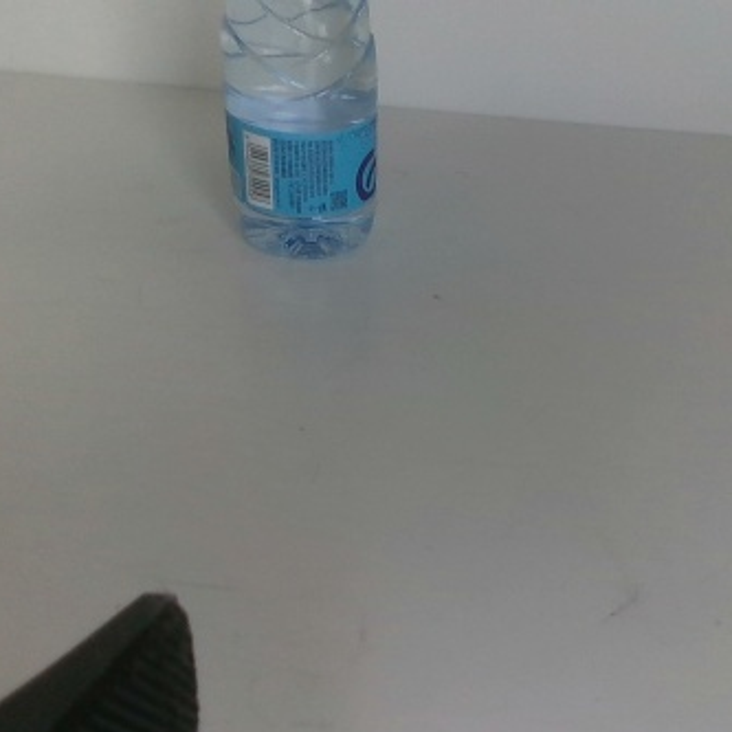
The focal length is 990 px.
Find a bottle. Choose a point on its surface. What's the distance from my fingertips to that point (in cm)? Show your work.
Where the fingertips would meet: at (484, 668), depth ≈ 11.9 cm
Bottle: at (297, 42), depth ≈ 40.4 cm
Forward = object depth - fingertip depth = 40.4 - 11.9 = 28.5 cm
Right of the fingertips ≈ -5.8 cm
Down from the fingertips ≈ -17.7 cm
Total distance = sqrt(forward^2 + right^2 + down^2) = sqrt(28.5^2 + (-5.8)^2 + (-17.7)^2) = 34.0 cm
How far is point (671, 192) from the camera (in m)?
0.554
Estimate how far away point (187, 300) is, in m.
0.428
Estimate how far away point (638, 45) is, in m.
0.587
